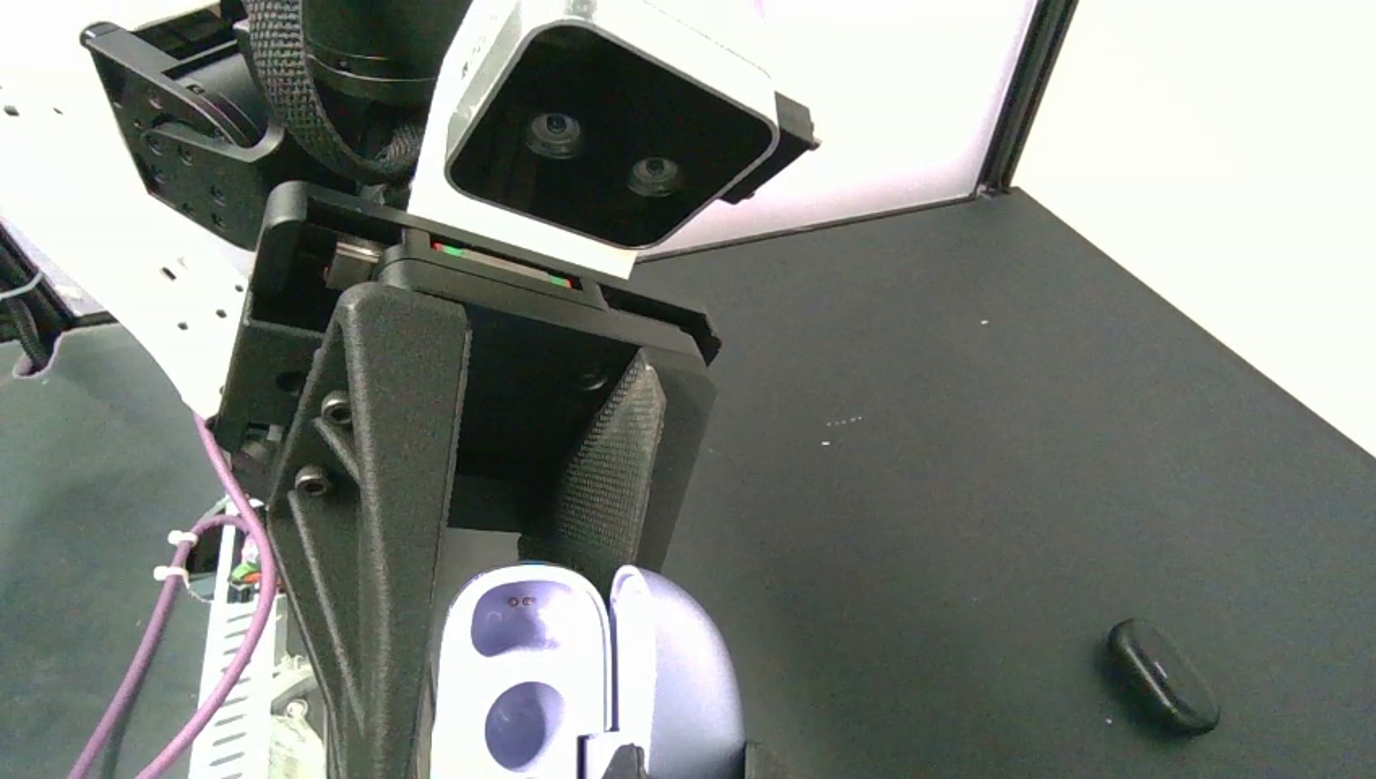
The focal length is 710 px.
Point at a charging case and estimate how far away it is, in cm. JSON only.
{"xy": [570, 674], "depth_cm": 11.6}
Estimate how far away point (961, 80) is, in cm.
77.1
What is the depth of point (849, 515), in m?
0.50
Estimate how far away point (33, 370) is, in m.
0.59
